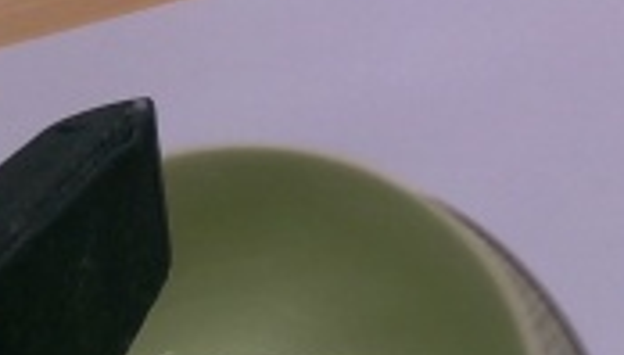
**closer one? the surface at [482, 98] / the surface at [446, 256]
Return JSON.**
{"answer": "surface at [446, 256]"}

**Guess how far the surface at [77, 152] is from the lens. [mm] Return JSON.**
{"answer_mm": 81}

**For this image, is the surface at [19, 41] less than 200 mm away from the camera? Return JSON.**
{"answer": false}

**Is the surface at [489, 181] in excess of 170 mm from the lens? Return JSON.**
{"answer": true}

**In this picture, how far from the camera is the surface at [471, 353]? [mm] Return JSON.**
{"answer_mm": 174}

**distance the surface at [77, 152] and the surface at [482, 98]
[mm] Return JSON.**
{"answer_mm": 225}

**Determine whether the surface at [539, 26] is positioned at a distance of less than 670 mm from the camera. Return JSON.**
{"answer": true}

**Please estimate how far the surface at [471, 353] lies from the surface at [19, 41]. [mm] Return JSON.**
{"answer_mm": 258}

